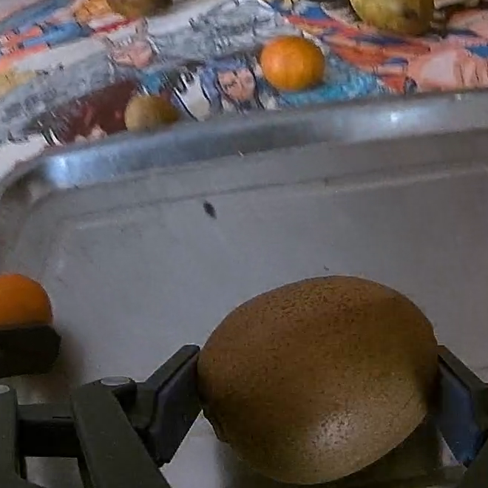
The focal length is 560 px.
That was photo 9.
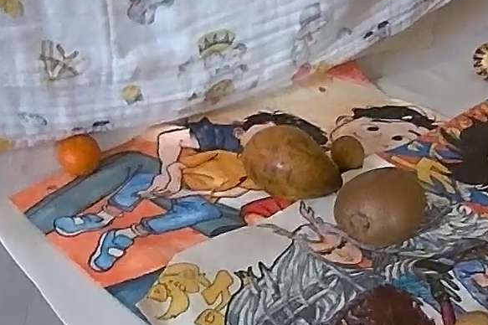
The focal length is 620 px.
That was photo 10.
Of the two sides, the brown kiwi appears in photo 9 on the right.
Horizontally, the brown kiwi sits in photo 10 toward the right.
